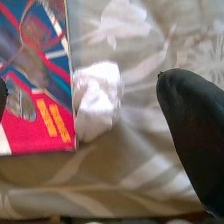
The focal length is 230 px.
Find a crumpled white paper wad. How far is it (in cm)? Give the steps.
Position in the image: (94, 99)
Edge pixels: (97, 63), (97, 137)
Size in the image = 137 − 63 = 74 px
Real size ≈ 5.2 cm
Distance from the camera = focal length × real size / size in the image = 230 × 5.2 / 74 = 16.2 cm
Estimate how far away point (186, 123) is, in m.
0.08
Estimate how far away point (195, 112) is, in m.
0.07
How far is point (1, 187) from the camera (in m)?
0.18
